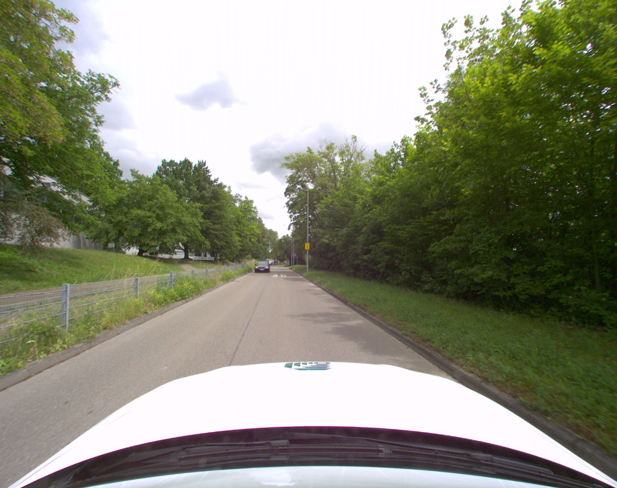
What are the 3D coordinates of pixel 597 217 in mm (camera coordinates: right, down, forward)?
(5426, -480, 5408)

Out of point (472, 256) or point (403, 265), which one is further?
point (403, 265)

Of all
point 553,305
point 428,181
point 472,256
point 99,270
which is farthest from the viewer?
point 99,270

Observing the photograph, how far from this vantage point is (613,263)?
17.5 feet

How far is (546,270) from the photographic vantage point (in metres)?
5.73

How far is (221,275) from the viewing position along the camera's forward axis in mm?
16791

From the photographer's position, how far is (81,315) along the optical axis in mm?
5402

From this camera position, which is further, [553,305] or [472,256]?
[472,256]

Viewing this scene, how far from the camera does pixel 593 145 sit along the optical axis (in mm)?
4015

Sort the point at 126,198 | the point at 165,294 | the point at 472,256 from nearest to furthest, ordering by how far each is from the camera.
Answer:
1. the point at 472,256
2. the point at 165,294
3. the point at 126,198

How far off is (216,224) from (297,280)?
1428 inches

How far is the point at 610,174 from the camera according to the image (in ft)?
16.9

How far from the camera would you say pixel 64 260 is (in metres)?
17.3

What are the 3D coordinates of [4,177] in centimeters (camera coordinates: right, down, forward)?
(-1231, -262, 1128)

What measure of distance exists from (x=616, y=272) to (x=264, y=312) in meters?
7.29

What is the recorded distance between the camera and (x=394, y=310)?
6542mm

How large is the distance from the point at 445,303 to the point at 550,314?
195 cm

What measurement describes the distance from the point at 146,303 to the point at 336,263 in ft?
64.4

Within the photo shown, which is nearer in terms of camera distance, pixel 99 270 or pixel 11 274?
pixel 11 274

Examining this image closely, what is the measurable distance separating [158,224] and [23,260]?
64.6 feet

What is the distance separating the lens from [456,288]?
8.99m

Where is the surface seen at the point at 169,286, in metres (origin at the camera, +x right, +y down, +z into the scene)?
(-4.89, 1.48, 9.79)

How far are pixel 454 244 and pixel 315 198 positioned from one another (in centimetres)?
2411
